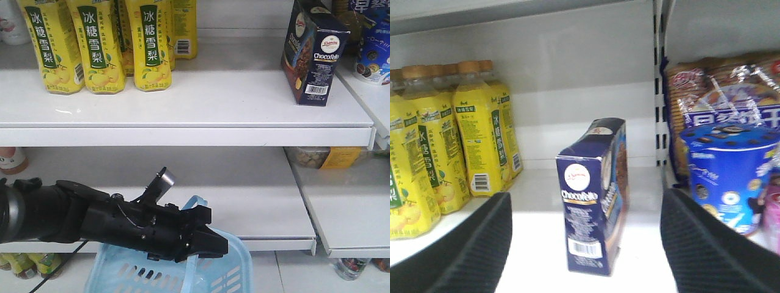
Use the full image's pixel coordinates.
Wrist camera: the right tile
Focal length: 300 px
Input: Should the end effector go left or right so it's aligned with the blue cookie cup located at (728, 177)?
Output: right
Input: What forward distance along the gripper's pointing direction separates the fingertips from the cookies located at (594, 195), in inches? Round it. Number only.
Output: 5
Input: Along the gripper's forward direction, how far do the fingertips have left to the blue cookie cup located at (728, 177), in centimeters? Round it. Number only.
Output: 16
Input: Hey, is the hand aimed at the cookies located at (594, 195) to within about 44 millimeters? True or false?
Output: false
